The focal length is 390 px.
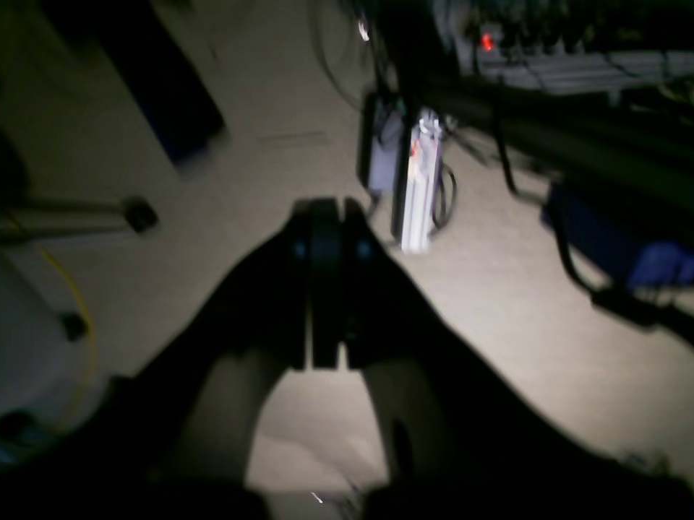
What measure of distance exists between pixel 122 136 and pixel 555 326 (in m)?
1.12

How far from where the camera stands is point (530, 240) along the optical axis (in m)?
0.92

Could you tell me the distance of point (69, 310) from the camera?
97.3 centimetres

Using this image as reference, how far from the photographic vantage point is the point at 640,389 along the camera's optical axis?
46.17 inches

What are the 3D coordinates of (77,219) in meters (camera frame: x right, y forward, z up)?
(-0.614, 0.862, 0.093)

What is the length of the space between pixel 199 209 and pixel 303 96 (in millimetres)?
339

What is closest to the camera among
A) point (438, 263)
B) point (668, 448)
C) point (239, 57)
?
point (239, 57)

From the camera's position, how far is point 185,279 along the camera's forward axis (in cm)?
95.8

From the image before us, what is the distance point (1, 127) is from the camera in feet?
2.51

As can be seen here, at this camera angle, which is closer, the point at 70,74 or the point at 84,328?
the point at 70,74

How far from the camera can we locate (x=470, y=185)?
0.85 meters

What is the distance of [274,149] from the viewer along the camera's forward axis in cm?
81.5

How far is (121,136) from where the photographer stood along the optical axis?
2.572ft

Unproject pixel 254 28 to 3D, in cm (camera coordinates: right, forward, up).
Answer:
(-16.7, 70.3, 41.8)

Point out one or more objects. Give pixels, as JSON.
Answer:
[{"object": "yellow cable", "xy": [91, 343]}, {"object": "pale upright post", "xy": [416, 187]}]

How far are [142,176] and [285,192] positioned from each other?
307 mm

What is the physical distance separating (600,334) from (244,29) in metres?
1.11

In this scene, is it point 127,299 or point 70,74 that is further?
point 127,299
